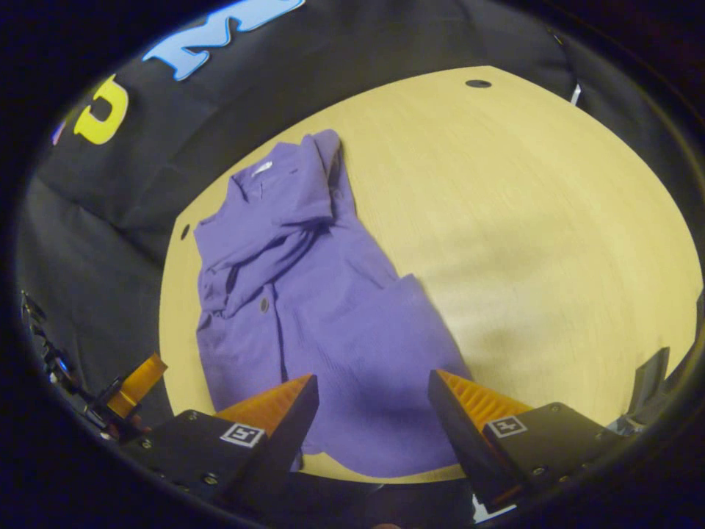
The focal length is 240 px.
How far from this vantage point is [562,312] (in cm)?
12.8

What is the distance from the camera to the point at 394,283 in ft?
0.63

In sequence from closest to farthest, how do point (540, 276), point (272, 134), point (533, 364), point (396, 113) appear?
point (533, 364) → point (540, 276) → point (396, 113) → point (272, 134)

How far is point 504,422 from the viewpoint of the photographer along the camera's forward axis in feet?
0.18

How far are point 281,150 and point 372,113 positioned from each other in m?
0.20

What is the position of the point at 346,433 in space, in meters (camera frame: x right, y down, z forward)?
(-0.008, 0.166, 0.155)

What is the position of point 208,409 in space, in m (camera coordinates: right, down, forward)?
(-0.241, 0.262, 0.258)

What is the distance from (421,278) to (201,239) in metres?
0.42

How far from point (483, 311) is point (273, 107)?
0.63 m

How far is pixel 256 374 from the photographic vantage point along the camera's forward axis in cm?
21.2

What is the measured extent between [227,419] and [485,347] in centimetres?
17.9

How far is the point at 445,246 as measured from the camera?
0.20m

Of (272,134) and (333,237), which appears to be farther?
(272,134)

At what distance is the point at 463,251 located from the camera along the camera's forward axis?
19.1cm

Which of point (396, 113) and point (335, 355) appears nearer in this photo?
point (335, 355)

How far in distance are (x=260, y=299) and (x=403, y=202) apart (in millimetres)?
198

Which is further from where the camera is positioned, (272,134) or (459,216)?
(272,134)

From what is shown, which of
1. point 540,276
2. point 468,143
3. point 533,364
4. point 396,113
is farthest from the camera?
point 396,113

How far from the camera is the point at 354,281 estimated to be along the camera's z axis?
0.21 meters

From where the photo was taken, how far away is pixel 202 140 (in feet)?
1.53

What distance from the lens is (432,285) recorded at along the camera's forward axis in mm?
193

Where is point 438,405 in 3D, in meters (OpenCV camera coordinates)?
(0.048, 0.093, 0.107)

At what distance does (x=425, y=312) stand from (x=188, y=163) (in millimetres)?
768
